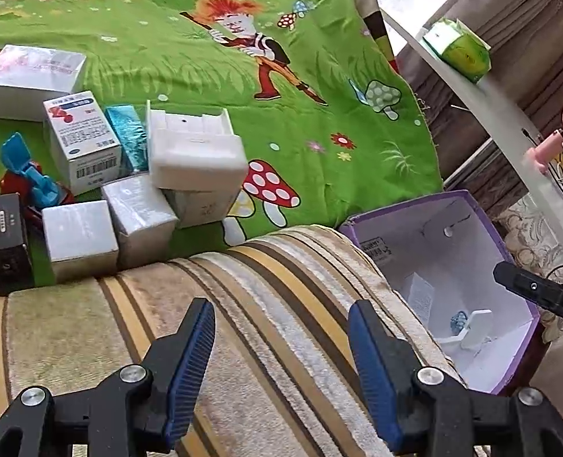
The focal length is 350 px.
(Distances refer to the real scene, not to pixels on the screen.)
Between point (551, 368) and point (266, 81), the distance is 1684 millimeters.
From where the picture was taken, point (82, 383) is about 110 millimeters away.
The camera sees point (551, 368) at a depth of 1175 millimeters.
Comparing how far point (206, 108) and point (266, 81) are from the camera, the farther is point (266, 81).
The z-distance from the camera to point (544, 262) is 1376 millimeters.
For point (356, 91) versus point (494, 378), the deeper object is point (356, 91).
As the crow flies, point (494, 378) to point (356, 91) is 419 millimeters.
